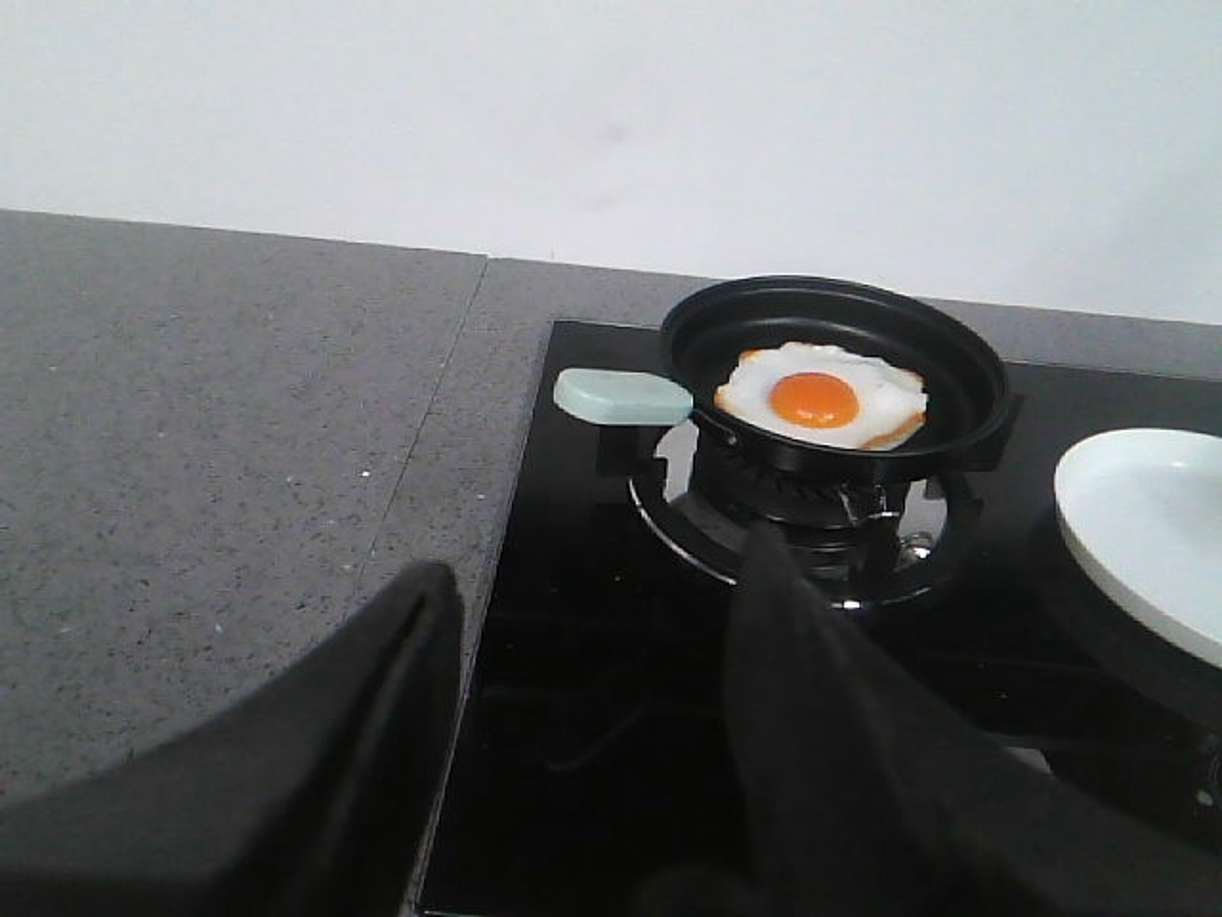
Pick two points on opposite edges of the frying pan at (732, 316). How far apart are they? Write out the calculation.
Physical span ≈ 16.3 cm
Opposite edges: (658, 334), (1009, 427)
Span in the image = √((1009 − 658)² + (427 − 334)²) = 363 px
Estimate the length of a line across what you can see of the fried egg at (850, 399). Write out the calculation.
Physical span ≈ 9.1 cm
Opposite edges: (729, 377), (923, 413)
Span in the image = √((923 − 729)² + (413 − 377)²) = 197 px
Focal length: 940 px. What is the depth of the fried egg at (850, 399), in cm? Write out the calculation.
Depth = focal length × physical span / span in the image = 940 × 9.1 / 197 = 43.4 cm
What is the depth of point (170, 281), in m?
0.647
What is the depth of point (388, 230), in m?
0.711
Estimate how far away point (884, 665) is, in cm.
9.3
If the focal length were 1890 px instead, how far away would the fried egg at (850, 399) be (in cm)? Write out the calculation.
Depth = focal length × physical span / span in the image = 1890 × 9.1 / 197 = 87.3 cm
